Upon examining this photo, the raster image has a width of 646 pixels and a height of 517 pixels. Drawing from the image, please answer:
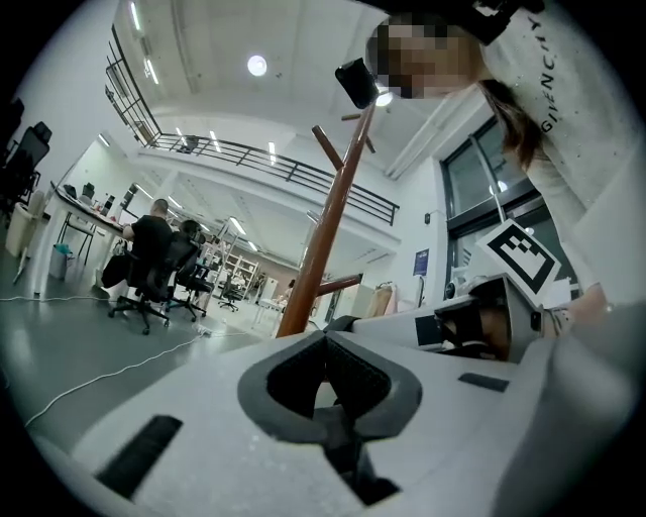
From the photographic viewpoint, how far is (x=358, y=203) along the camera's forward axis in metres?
3.368

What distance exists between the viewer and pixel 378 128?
3.148 m

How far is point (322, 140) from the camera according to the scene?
0.232 meters

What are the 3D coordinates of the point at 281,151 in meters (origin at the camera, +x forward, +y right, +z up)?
(3.337, -1.082, 2.657)

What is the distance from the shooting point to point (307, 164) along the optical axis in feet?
11.031

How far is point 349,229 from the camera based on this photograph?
3.006 m

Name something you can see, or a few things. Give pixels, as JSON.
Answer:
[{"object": "dark strap", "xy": [347, 455]}]

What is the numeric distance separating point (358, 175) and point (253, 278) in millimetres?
4867

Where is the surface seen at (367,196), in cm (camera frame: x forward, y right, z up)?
(346.9, 106.3, 146.6)

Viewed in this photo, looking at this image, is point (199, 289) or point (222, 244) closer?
point (199, 289)

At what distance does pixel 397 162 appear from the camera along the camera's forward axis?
3.394 metres

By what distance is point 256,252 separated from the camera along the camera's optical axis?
571.5cm

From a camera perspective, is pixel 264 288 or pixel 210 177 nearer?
pixel 210 177

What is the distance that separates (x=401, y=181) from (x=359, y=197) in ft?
5.088

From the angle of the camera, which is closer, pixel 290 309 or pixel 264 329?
pixel 290 309

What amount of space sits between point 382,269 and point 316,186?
2.402m

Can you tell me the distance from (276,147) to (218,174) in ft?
5.325

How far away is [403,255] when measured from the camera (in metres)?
2.805
